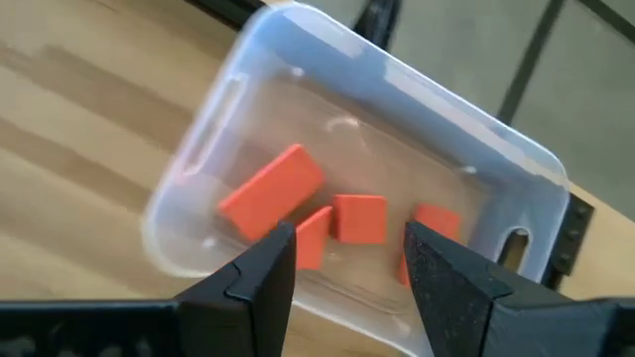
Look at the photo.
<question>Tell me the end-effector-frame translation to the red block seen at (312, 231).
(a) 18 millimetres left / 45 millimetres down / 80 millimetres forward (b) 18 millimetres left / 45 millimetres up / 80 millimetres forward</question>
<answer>(a)</answer>
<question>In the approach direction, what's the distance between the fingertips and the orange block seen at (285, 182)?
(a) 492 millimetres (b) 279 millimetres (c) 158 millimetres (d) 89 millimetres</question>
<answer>(d)</answer>
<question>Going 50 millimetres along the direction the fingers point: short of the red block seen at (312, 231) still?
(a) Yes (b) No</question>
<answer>(a)</answer>
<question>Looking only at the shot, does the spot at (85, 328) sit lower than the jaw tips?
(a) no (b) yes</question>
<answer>(b)</answer>
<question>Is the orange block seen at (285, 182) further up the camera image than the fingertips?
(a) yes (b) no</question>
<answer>(a)</answer>
